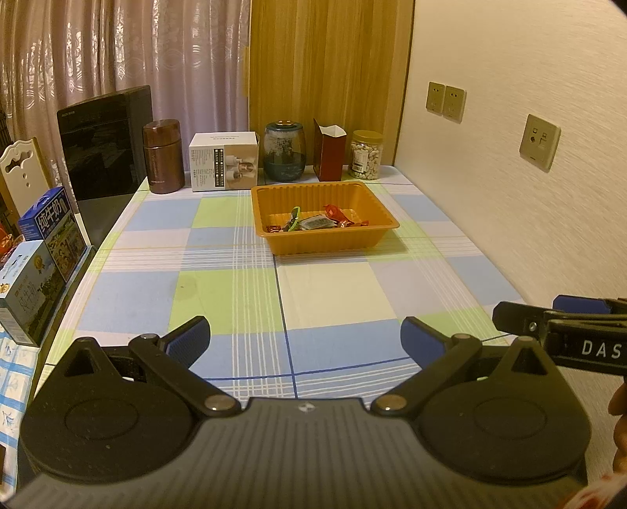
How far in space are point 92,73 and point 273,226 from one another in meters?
1.622

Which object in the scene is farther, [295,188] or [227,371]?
[295,188]

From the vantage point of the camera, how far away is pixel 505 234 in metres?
0.525

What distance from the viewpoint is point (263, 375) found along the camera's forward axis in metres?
0.350

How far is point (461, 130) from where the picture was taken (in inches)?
24.57

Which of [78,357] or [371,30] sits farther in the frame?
[371,30]

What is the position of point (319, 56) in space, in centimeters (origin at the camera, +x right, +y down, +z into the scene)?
(4.0, -56.9, 74.1)

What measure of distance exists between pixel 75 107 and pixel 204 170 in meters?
0.608

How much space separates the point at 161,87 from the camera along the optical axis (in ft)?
4.406

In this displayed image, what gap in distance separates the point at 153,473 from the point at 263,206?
2.124ft

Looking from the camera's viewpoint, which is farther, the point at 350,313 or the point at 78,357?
the point at 350,313

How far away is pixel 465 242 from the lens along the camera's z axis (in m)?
0.628

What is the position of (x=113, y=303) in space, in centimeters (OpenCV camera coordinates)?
(-32.9, 9.5, 41.5)

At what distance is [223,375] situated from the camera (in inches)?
13.50

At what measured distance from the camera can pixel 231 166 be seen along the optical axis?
2.423 ft

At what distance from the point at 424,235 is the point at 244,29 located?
4.666 ft

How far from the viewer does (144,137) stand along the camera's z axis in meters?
0.653

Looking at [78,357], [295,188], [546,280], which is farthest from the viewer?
[295,188]

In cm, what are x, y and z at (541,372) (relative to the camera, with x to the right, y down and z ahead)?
(7.1, 3.8, 6.1)

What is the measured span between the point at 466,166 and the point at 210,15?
148.1 centimetres

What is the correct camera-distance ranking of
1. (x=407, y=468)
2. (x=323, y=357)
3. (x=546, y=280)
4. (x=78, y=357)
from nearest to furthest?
(x=407, y=468), (x=78, y=357), (x=323, y=357), (x=546, y=280)

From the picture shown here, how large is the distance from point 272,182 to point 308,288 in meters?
0.441

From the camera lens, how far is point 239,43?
50.67 inches
